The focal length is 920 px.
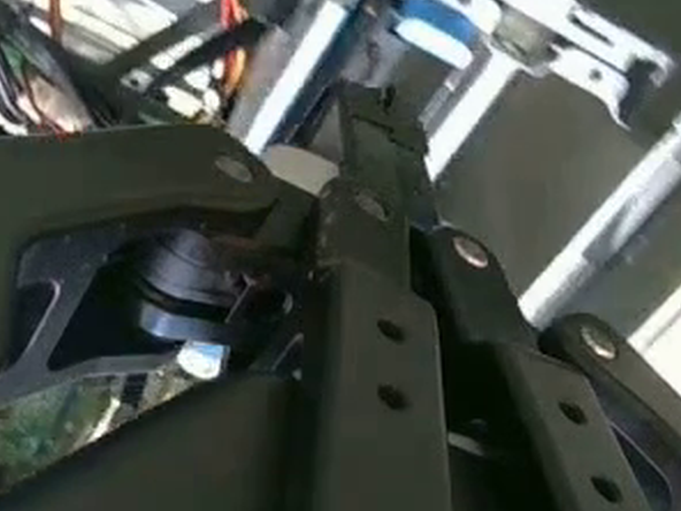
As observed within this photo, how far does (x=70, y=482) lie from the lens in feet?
0.221

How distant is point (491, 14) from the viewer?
0.197 m

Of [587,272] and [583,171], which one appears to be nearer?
[587,272]

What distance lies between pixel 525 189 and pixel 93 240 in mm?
230

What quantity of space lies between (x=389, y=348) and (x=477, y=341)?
2.2 centimetres

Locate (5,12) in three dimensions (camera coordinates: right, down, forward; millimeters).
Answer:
(-111, -81, 294)

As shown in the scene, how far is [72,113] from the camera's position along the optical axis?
0.310m

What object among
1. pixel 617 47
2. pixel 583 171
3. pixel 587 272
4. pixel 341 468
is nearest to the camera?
pixel 341 468

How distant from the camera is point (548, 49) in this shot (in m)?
0.206

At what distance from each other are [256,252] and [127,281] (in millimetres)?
16

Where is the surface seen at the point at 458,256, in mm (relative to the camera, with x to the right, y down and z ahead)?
(17, 0, 130)

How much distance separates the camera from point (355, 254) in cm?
10.8

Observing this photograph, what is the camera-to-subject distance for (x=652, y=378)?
0.386 feet

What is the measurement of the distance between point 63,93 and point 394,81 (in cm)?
14.8

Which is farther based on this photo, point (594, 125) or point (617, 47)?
point (594, 125)

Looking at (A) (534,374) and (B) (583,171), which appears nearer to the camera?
(A) (534,374)

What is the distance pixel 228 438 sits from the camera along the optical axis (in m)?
0.079

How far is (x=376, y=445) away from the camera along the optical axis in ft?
0.249

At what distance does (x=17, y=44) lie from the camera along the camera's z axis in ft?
0.979

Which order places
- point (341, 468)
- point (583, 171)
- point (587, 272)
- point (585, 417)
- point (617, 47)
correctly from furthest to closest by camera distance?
1. point (583, 171)
2. point (587, 272)
3. point (617, 47)
4. point (585, 417)
5. point (341, 468)

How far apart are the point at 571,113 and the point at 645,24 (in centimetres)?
11.3

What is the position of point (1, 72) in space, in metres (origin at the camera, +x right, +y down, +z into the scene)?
(-0.113, -0.061, 0.295)

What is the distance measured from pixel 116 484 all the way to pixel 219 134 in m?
0.058
